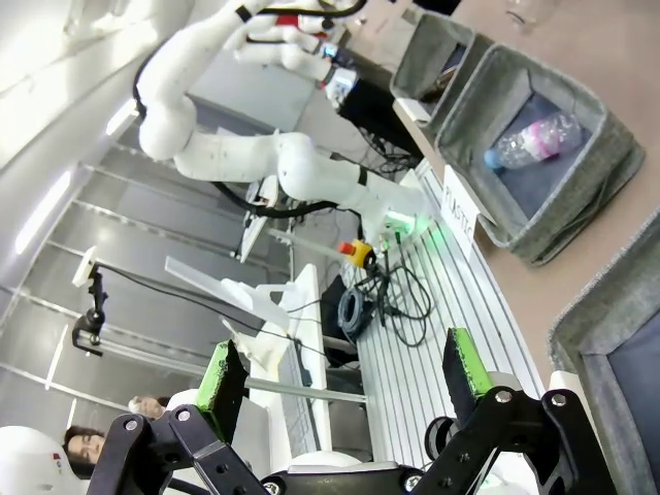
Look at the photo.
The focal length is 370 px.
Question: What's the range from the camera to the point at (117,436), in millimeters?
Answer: 86 millimeters.

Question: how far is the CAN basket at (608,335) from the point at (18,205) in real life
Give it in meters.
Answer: 3.396 meters.

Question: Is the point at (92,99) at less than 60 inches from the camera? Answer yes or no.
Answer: No.

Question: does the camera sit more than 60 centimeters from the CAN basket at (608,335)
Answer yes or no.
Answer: No.

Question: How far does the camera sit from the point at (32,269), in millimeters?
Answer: 2643 millimeters.

